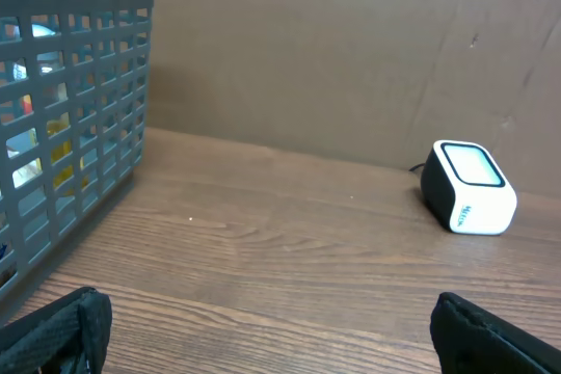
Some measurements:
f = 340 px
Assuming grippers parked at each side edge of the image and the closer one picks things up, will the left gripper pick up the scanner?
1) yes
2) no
2
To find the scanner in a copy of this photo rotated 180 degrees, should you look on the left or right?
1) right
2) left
2
